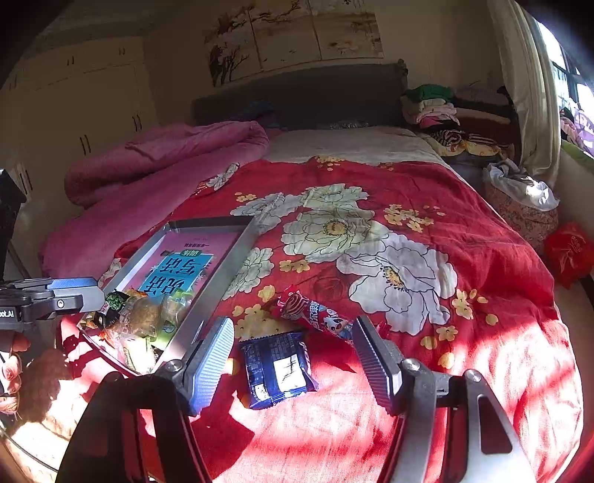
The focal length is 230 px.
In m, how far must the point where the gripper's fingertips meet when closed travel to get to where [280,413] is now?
0.095

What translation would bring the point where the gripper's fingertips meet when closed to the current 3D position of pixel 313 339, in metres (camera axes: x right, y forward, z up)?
(0.017, 0.080, -0.040)

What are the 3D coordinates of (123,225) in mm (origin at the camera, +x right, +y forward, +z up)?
(-424, 444, 86)

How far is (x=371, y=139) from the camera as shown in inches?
39.32

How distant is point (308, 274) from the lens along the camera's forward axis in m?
0.269

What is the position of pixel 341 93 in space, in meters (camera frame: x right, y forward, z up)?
(0.413, 1.571, 1.459)

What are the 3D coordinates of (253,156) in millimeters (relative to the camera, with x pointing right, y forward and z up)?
(-172, 885, 438)

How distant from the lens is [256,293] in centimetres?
26.9

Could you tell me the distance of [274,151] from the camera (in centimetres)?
103.2

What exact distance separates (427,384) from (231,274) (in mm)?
284

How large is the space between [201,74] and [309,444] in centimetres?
296.9

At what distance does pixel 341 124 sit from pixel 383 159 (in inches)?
46.93

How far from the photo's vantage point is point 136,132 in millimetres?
1917

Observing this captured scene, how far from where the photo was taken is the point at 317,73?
1.536m

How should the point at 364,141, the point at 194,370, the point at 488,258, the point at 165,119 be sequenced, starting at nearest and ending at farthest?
the point at 194,370 < the point at 488,258 < the point at 364,141 < the point at 165,119

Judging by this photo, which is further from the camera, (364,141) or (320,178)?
(364,141)

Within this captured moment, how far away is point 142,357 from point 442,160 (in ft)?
3.347

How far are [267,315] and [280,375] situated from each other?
8.0cm

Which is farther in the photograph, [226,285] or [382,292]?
[226,285]

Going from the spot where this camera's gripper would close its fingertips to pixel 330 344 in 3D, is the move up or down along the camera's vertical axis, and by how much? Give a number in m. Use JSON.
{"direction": "down", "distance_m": 0.043}

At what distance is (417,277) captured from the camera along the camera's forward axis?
230mm

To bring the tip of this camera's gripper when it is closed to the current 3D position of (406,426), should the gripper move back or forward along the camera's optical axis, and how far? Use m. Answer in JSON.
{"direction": "back", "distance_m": 0.084}

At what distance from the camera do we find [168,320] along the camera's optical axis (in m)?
0.226

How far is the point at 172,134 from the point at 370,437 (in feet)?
3.733

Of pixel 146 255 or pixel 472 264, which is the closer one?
pixel 472 264

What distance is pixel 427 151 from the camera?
75.7 cm

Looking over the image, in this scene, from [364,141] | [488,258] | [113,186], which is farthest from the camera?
[364,141]
